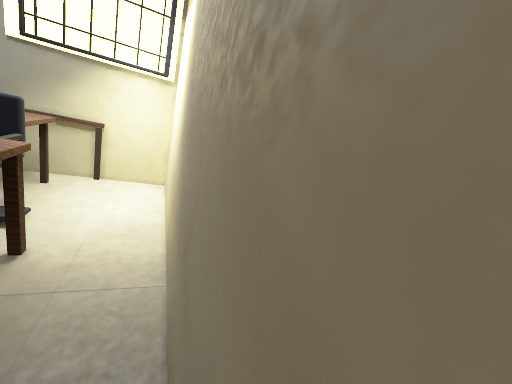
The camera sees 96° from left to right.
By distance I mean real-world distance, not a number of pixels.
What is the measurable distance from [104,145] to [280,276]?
348.5 cm

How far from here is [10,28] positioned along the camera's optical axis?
2375 mm

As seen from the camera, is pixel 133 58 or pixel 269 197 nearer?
pixel 269 197

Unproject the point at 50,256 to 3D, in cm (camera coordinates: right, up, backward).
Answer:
(-139.1, -43.7, -156.2)

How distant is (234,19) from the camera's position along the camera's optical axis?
626mm

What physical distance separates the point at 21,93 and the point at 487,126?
3844mm

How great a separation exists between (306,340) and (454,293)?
5.84 inches

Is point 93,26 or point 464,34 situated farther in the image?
point 93,26

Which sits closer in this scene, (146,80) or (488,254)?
(488,254)

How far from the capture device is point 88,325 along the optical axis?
3.840 feet

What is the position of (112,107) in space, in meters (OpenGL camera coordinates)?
(-1.819, 1.071, -2.925)

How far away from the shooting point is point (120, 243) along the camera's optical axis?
1.88 m

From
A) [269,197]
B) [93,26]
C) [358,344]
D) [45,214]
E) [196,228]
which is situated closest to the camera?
[358,344]

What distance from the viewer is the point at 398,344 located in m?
0.15

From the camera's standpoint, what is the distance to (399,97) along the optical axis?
0.538 ft

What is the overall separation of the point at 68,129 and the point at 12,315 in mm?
2462

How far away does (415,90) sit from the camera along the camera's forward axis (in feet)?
0.51

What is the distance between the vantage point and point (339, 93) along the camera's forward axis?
0.22m

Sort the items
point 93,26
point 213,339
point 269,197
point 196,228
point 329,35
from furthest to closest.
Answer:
point 93,26 > point 196,228 > point 213,339 > point 269,197 > point 329,35

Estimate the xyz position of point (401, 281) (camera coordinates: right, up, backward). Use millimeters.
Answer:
(94, -58, -149)

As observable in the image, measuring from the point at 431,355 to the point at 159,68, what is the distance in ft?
11.57

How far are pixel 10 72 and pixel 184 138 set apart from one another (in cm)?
259.0

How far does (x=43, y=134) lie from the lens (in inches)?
96.87
